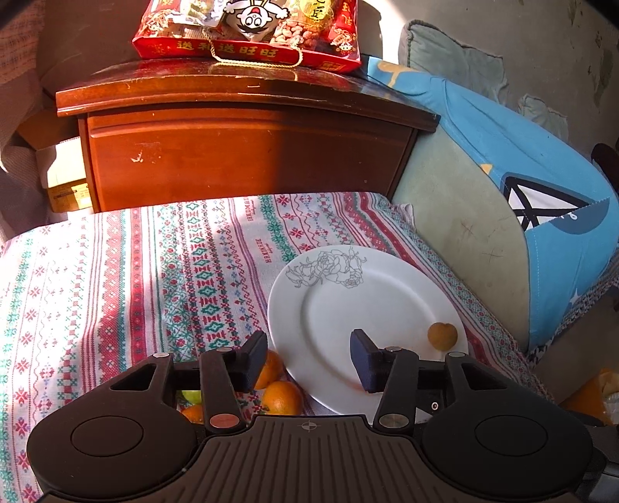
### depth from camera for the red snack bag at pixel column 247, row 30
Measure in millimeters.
346 millimeters.

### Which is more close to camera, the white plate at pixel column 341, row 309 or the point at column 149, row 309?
The point at column 149, row 309.

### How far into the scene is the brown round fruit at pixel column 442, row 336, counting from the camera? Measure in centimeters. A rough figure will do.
26 centimeters.

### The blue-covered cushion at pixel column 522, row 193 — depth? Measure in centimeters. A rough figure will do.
26 centimeters.

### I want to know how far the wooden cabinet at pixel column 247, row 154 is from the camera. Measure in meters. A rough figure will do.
0.33 meters.

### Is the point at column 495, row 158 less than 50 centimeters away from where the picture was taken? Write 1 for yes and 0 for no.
1

